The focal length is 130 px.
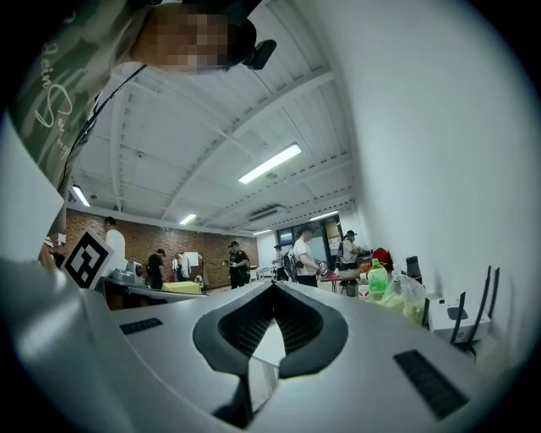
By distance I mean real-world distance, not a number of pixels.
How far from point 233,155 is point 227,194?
1445mm

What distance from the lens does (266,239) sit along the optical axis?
19.459ft

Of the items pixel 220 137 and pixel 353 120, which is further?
pixel 220 137

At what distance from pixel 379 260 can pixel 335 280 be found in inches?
25.15

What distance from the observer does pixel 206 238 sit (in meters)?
5.132

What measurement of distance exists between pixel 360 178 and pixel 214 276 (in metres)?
5.932

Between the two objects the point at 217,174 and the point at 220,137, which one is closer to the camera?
the point at 220,137

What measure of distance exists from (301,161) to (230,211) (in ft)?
8.862

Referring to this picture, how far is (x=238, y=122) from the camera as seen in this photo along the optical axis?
146.4 cm

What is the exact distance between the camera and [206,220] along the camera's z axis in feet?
15.518

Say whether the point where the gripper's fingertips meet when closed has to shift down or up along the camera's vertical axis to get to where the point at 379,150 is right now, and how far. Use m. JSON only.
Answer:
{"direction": "up", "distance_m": 0.654}

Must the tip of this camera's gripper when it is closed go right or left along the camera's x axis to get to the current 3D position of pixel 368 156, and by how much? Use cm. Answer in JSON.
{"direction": "right", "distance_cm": 115.4}

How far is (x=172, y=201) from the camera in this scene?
9.350 ft

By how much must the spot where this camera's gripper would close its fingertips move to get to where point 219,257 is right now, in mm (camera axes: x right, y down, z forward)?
(-2391, 1704, 5220)

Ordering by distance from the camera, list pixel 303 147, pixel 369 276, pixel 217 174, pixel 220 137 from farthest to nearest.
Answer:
1. pixel 217 174
2. pixel 303 147
3. pixel 220 137
4. pixel 369 276

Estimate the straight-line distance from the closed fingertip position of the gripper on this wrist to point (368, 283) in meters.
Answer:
0.759

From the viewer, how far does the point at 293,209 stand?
15.782ft

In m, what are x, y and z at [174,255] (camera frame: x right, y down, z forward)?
(-3.554, 1.360, 3.848)

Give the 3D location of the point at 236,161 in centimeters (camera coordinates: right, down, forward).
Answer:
(-69.2, -107.0, 223.2)

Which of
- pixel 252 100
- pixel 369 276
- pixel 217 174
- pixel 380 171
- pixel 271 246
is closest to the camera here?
pixel 369 276

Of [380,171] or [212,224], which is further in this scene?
[212,224]

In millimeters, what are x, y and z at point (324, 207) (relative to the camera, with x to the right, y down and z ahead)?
(2096, -432, 5043)

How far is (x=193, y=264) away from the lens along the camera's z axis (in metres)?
4.178

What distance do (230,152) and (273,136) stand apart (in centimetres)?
78.1

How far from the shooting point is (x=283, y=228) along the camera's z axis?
572.2 centimetres

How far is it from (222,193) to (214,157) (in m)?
1.504

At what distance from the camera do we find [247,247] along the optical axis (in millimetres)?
5933
